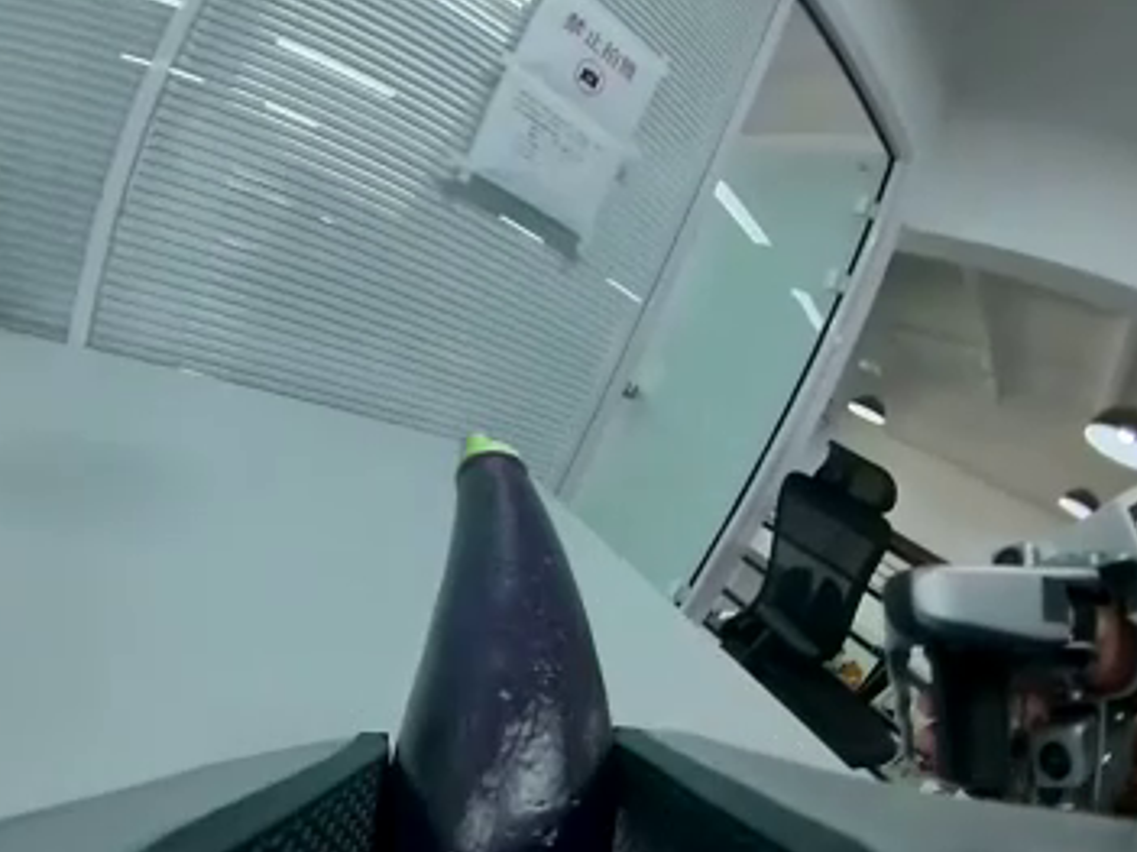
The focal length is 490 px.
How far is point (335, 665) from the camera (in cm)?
32.4
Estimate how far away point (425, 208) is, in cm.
84.1
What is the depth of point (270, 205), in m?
0.715
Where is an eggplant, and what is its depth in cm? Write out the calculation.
Location: (503, 694)
Opposite edges: (414, 690), (612, 738)
Apparent size = √((612 − 414)² + (738 − 690)²) = 204 px
True size ≈ 4.7 cm
Distance = focal length × true size ÷ apparent size = 490 × 4.7 ÷ 204 = 11.3 cm
